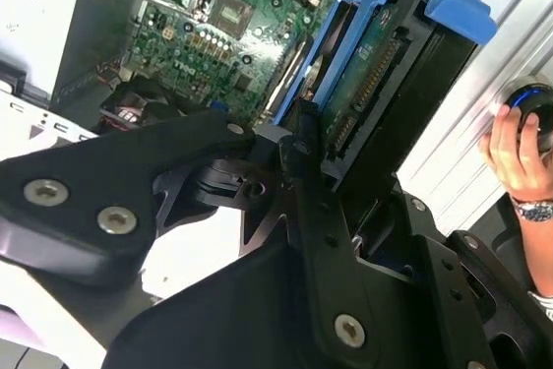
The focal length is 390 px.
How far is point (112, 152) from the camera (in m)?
0.08
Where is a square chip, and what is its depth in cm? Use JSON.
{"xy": [230, 16], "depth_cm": 43.7}
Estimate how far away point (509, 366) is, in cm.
9.2
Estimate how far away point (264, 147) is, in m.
0.12
